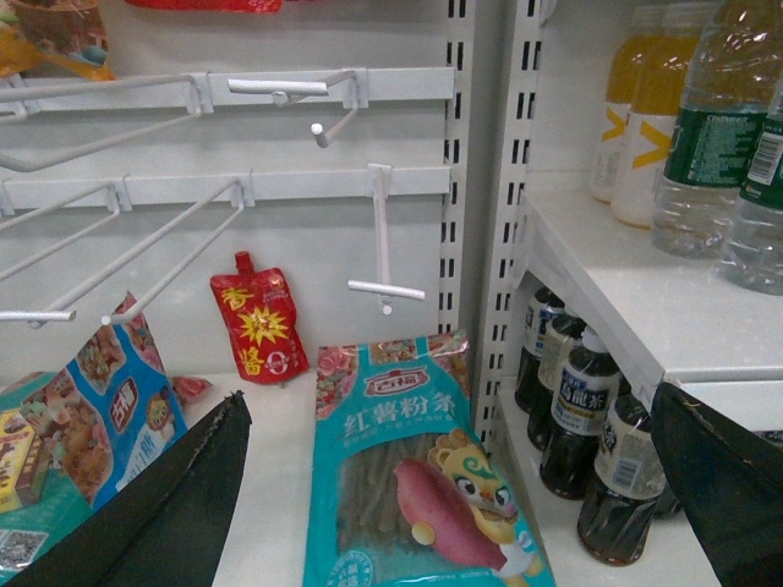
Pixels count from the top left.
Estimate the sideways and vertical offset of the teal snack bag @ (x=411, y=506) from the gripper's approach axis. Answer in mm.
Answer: left: 1mm; down: 297mm
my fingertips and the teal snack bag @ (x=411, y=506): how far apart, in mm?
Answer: 359mm
